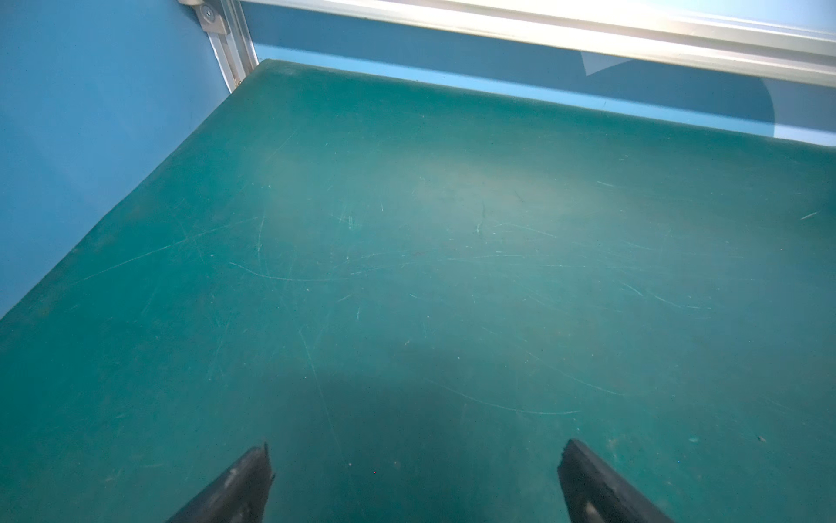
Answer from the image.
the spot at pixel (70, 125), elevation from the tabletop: 0.029 m
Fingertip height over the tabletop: 0.055 m
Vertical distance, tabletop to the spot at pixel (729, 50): 0.076 m
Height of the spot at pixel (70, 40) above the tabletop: 0.061 m
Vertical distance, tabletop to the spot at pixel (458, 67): 0.026 m
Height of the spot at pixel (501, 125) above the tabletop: 0.000 m
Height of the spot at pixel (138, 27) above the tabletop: 0.051 m
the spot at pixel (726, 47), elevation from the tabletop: 0.077 m
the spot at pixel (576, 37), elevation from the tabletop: 0.076 m
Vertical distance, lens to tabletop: 0.161 m
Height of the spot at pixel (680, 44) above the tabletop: 0.077 m
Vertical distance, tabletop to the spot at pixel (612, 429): 0.000 m
